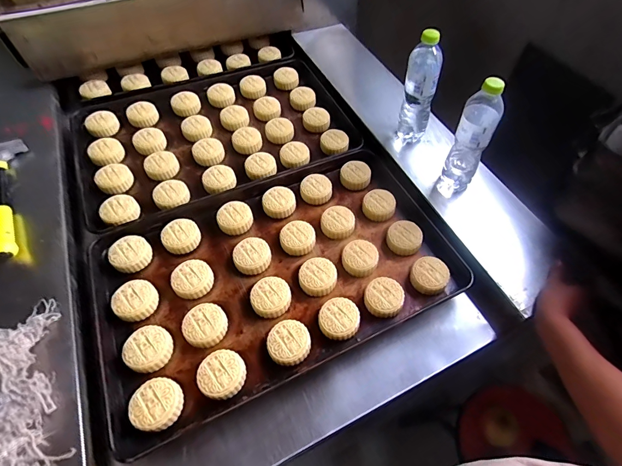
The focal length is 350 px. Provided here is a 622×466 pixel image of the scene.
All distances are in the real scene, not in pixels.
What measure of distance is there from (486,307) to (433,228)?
17.2 centimetres

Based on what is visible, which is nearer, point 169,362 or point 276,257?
point 169,362

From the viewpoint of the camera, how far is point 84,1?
2.807 ft

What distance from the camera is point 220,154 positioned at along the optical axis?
821mm

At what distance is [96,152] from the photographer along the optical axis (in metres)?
0.812

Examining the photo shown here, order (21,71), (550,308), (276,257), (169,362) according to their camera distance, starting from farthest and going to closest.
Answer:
(21,71), (276,257), (169,362), (550,308)

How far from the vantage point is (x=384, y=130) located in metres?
0.868

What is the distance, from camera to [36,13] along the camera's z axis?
32.86 inches

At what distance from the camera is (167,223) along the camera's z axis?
2.281 ft

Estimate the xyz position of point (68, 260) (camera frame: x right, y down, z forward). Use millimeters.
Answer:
(-419, 48, 658)

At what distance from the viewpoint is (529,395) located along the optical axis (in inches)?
33.79

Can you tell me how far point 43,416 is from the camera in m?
0.517

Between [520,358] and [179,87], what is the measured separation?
1.129 metres

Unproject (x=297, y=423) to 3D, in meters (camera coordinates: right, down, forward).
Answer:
(-0.019, 0.287, 0.532)

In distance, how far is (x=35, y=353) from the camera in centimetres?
57.4

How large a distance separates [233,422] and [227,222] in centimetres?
34.4

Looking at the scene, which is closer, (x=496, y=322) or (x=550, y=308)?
(x=550, y=308)

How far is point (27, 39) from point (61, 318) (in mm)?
667

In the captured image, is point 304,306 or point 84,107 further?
point 84,107

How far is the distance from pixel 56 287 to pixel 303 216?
0.430 meters

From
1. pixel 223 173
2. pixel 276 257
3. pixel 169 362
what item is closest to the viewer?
pixel 169 362

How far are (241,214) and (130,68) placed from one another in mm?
626

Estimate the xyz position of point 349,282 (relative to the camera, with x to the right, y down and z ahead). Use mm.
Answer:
(72, 90, 633)
